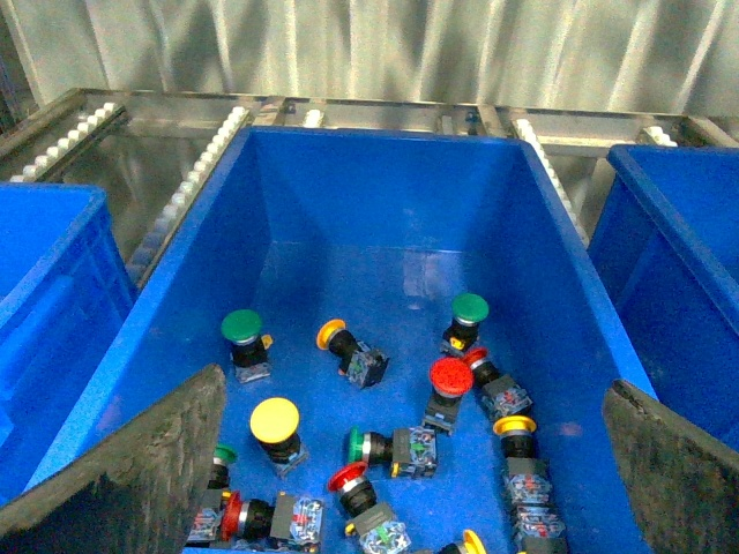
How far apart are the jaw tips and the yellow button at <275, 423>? about 0.287 meters
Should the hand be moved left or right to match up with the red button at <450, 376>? right
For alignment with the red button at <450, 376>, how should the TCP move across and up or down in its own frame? 0.061 meters right / 0.199 meters down
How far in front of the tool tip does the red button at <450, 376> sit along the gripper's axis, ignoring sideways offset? about 0.227 meters
